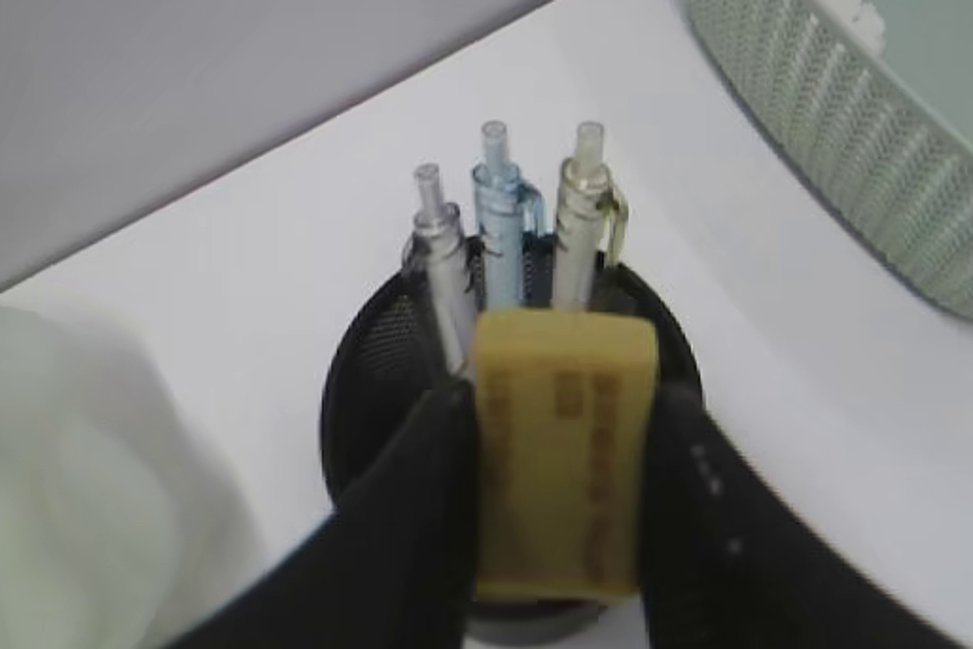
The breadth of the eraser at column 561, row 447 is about 1.8 centimeters.
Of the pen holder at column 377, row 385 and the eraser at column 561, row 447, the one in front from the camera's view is the eraser.
